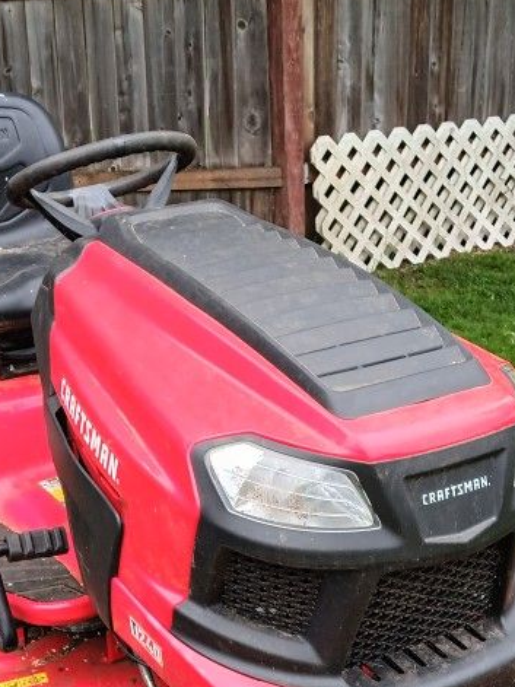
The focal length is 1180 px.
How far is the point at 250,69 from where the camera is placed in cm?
734

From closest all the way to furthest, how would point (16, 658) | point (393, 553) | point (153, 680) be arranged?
1. point (393, 553)
2. point (153, 680)
3. point (16, 658)

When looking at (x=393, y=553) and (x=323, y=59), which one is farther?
(x=323, y=59)

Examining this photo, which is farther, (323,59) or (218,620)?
(323,59)

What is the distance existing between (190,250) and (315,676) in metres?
0.93

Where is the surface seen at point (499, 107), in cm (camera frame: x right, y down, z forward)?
(160, -155, 828)

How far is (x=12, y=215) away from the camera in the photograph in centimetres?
394

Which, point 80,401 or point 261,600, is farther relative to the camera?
point 80,401

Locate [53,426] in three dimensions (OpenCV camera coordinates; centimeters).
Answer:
(-45, 18, 258)

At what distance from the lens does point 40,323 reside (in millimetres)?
2699

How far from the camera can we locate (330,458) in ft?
6.44

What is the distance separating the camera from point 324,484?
6.42 feet

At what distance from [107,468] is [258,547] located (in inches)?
18.3

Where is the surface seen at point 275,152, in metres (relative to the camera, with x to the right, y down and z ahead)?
(0.10, -1.16, 7.43)

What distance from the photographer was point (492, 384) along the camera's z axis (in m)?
2.21

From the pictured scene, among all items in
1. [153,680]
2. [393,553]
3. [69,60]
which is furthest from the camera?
[69,60]

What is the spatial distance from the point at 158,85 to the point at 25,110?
11.3ft

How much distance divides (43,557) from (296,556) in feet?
3.58

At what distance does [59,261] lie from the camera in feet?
8.83

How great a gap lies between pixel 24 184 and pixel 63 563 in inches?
36.8

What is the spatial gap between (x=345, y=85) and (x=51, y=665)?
5.39 metres

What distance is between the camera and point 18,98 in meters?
4.03

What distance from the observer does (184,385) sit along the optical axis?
2.17m
